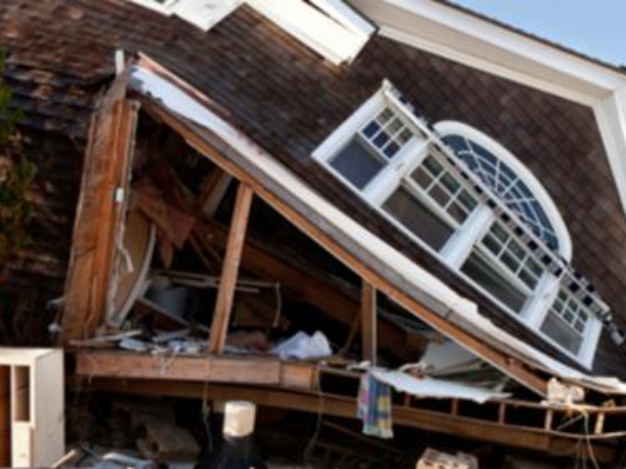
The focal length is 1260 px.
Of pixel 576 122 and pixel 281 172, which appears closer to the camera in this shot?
pixel 281 172

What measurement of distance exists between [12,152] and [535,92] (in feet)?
19.6

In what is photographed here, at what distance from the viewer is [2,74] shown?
11.3 meters

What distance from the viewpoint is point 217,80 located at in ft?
38.0

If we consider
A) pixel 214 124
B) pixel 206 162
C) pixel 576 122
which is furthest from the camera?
pixel 576 122

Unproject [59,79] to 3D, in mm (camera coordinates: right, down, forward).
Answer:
(-2293, -1403, 11357)

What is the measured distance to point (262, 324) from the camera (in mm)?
11619

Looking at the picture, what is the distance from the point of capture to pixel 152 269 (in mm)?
11463

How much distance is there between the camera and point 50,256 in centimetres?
1102

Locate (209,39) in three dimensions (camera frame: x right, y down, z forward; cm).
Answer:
(-101, -191, 1229)

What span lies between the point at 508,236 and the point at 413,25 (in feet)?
9.05

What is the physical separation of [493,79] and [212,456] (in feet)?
20.3

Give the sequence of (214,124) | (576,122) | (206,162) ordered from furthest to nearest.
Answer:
1. (576,122)
2. (206,162)
3. (214,124)

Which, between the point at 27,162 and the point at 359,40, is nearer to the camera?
the point at 27,162

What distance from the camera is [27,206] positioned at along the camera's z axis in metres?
10.2

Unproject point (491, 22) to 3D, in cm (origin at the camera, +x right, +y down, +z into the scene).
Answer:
(187, -222, 1320)

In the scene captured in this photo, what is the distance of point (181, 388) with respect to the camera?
1052 cm

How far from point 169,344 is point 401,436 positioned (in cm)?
239

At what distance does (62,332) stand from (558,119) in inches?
254

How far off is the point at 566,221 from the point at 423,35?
2481mm

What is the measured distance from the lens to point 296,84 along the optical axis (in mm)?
12249

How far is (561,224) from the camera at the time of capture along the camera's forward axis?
13.2m
